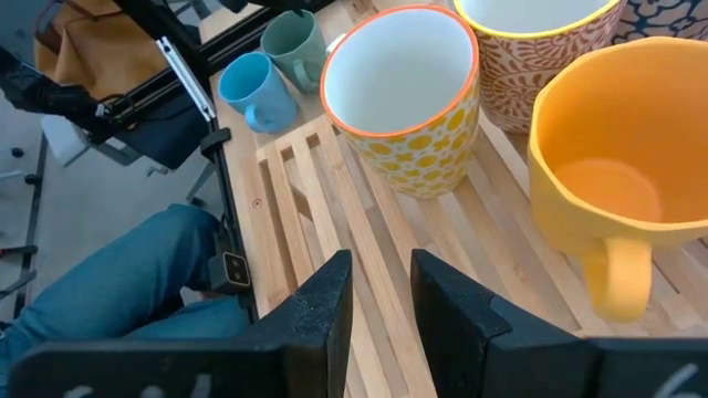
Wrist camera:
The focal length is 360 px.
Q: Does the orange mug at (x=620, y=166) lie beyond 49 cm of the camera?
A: No
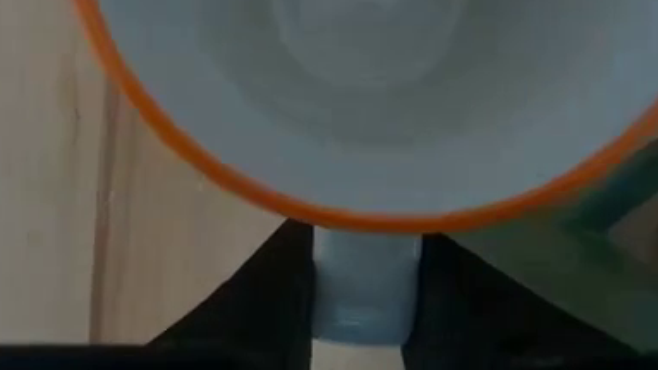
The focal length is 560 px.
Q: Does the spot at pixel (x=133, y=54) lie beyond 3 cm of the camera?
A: Yes
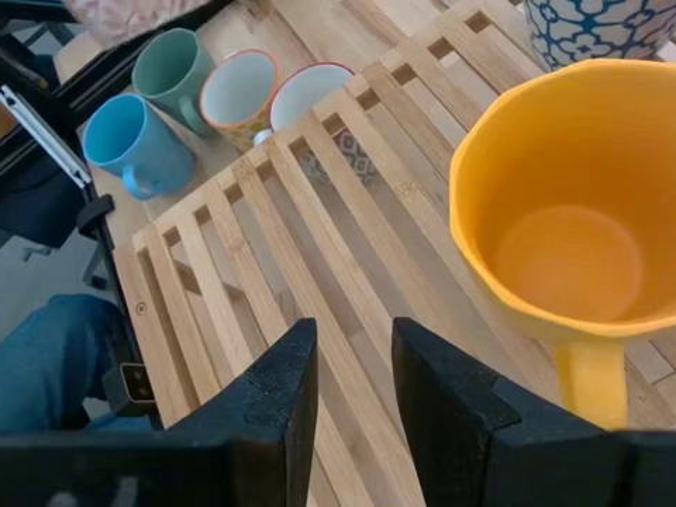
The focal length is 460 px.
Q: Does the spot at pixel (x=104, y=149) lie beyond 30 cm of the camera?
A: Yes
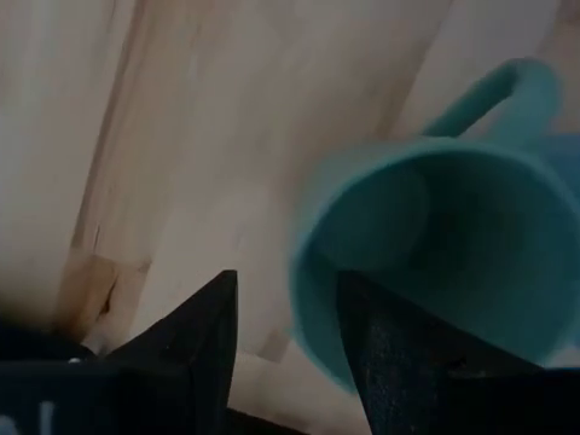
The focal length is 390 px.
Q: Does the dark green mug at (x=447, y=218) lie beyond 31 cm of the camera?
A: No
